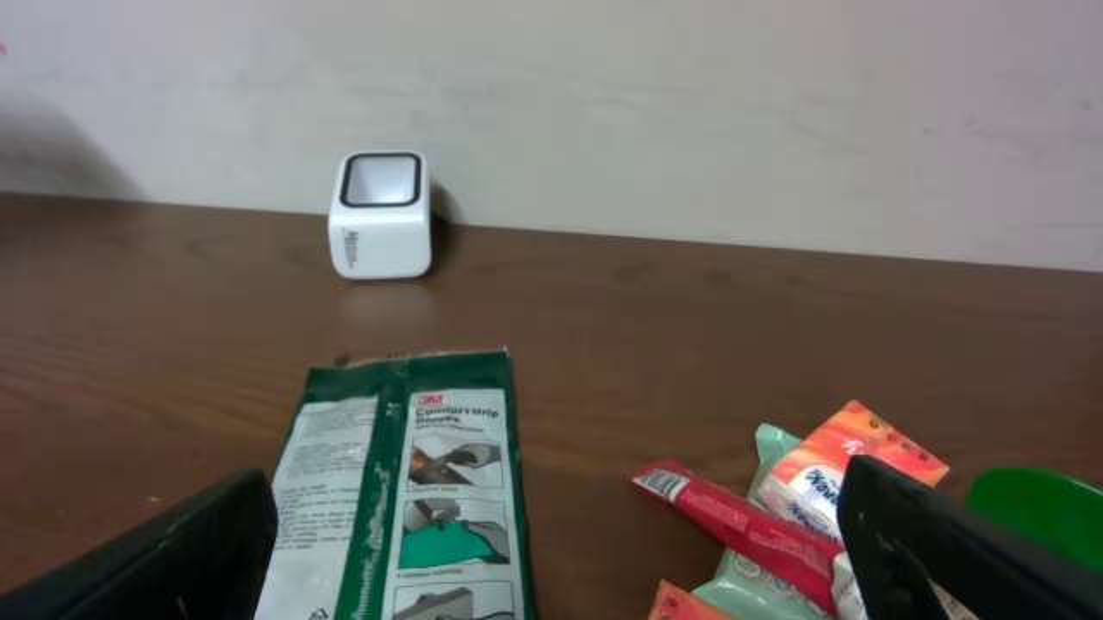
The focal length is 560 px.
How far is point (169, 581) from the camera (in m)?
0.070
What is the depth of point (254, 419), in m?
0.357
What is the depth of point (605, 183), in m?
0.594
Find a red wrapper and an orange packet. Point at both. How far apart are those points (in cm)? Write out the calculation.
Red wrapper: at (790, 550), depth ≈ 24.4 cm
Orange packet: at (798, 489), depth ≈ 25.4 cm
Difference in the image plane ≈ 2.5 cm
Depth difference = 25.4 − 24.4 = 1.0 cm
Distance = √(difference in the image plane² + depth difference²) = √(2.5² + 1.0²) = 2.7 cm
